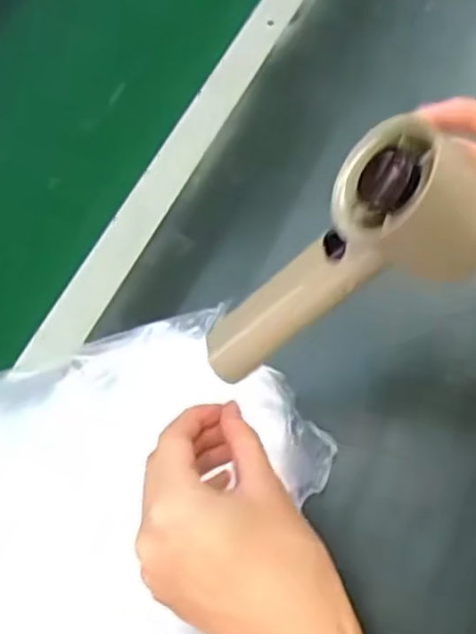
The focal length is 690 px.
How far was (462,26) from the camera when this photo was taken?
52.4 cm

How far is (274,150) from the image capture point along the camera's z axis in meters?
0.489

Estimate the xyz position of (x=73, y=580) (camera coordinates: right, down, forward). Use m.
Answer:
(-0.086, 0.142, 0.420)

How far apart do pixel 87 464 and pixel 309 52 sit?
0.326 meters

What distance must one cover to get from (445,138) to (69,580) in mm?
316

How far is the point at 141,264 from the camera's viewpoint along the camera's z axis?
0.485 meters

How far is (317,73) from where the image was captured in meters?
0.502

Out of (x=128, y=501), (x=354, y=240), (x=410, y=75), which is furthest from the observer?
(x=410, y=75)

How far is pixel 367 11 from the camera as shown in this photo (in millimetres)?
522

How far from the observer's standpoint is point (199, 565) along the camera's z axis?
0.305 metres

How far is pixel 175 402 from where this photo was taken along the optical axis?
445 mm

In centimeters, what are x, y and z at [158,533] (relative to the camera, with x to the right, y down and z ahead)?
(-3.0, 9.0, 31.2)

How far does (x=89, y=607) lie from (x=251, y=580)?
0.147 m

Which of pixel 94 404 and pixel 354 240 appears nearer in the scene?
pixel 354 240

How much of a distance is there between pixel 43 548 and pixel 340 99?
0.351m

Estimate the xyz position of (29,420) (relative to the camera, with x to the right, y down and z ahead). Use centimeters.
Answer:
(-12.0, 5.9, 45.3)

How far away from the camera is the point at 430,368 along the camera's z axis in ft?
1.720

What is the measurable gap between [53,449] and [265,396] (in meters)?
0.128

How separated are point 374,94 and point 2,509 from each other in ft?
1.203

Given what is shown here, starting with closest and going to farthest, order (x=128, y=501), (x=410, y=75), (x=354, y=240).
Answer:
(x=354, y=240) < (x=128, y=501) < (x=410, y=75)

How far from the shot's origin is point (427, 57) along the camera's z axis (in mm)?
514

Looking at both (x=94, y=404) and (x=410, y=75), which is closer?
(x=94, y=404)
